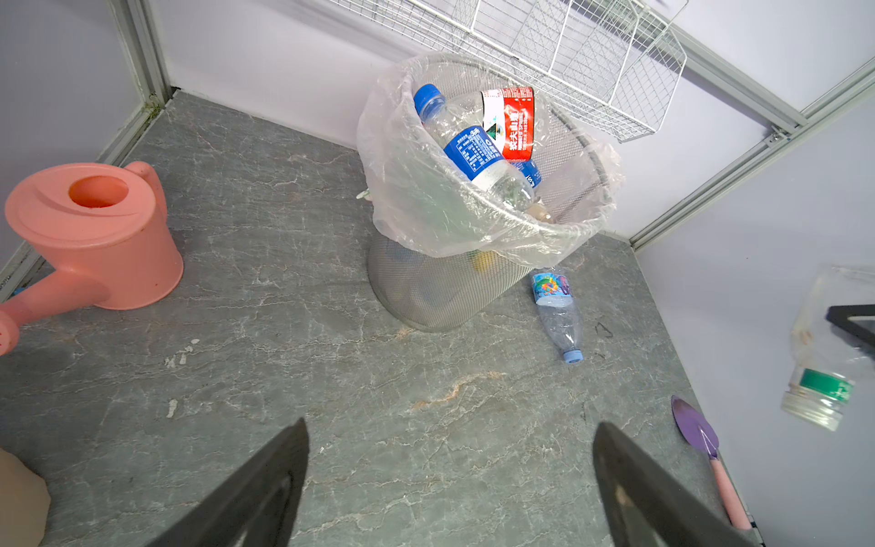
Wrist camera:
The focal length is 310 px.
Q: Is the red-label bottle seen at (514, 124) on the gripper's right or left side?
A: right
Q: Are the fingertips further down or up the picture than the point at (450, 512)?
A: up
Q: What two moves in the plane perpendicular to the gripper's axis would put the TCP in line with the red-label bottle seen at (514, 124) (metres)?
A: right: 0.087 metres, up: 0.067 metres
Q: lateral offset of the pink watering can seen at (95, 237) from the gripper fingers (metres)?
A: left: 0.306 metres
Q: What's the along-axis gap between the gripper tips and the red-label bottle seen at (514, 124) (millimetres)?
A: 339 millimetres
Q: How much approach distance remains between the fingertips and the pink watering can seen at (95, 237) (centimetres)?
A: 19.3 centimetres
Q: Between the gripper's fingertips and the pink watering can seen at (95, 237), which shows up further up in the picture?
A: the pink watering can seen at (95, 237)
